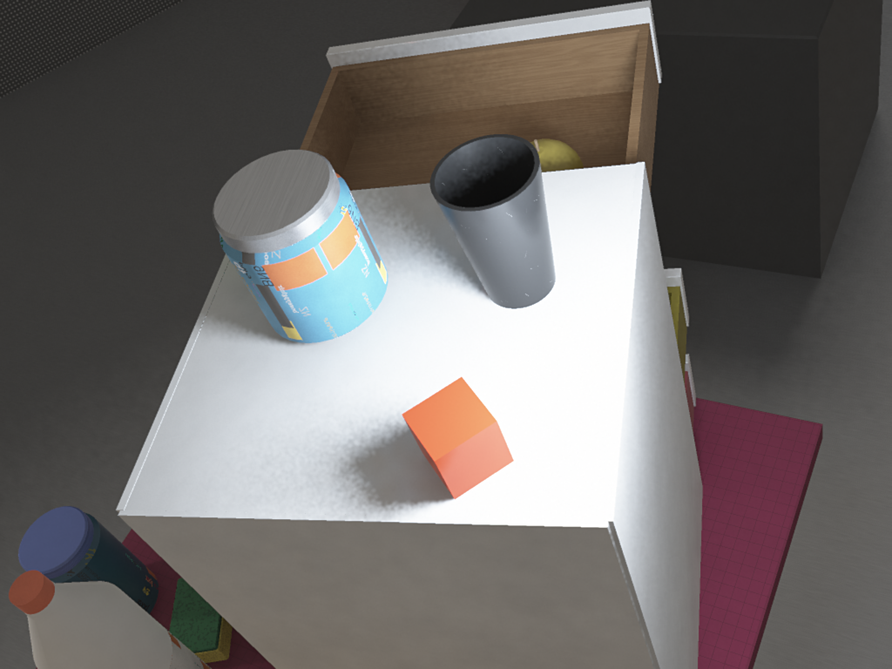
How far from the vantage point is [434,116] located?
95.7 centimetres

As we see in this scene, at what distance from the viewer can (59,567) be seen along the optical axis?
100.3cm

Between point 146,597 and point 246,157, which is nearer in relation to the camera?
point 146,597

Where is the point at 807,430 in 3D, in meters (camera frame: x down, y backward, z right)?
(0.099, -1.034, 0.372)

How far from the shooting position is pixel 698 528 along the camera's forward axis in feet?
3.170

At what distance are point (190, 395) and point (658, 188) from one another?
1683 millimetres

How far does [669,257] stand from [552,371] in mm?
1825

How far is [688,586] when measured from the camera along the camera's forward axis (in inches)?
34.15

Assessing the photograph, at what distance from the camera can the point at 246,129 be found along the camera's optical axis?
3.230 m

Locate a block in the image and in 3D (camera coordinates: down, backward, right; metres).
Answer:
(459, 437), at (0.056, -0.548, 0.007)

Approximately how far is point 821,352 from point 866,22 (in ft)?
2.324

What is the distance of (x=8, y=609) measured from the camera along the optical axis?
2.250 meters

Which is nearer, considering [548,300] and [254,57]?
[548,300]

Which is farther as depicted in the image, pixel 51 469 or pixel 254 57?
pixel 254 57

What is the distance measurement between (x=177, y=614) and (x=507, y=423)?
62.2 centimetres

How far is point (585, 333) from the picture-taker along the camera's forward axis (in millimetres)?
624

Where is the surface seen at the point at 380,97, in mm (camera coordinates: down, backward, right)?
(-226, -955, -62)

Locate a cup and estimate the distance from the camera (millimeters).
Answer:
[503, 226], 587 millimeters

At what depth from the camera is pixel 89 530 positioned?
102.7 cm
